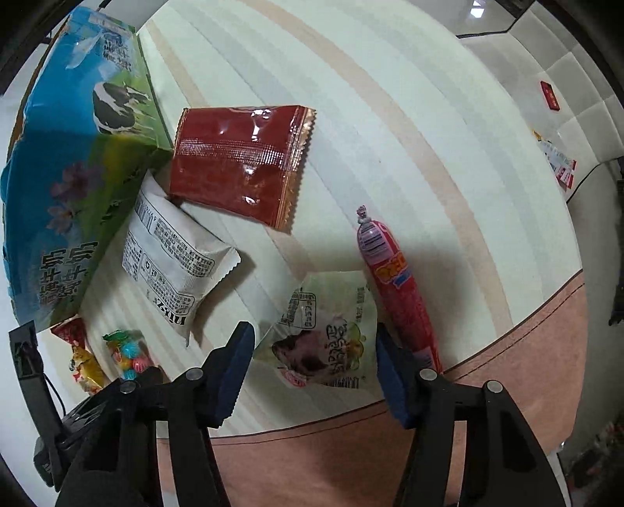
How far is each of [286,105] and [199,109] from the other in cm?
5.4

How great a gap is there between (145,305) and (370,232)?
17.7 cm

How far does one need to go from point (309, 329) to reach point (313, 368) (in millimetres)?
19

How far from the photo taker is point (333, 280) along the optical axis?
10.8 centimetres

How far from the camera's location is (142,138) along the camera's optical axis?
0.095 m

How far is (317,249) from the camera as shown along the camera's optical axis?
0.118 meters

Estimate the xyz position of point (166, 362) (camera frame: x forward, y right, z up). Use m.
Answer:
(0.166, -0.124, -0.085)

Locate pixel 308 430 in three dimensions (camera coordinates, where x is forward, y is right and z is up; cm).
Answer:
(14.4, -0.2, -12.1)

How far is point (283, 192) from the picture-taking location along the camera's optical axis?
11.2 centimetres

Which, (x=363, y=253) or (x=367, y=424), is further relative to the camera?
(x=367, y=424)

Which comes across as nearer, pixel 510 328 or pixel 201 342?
pixel 510 328

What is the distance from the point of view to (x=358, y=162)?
106 millimetres

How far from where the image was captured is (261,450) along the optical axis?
161mm

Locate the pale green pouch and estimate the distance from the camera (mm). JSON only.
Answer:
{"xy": [327, 335], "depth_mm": 99}

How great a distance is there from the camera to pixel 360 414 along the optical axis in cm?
13.2

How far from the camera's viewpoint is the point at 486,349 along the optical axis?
0.104 meters

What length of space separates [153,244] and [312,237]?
9.5cm

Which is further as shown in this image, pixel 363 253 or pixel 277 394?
pixel 277 394
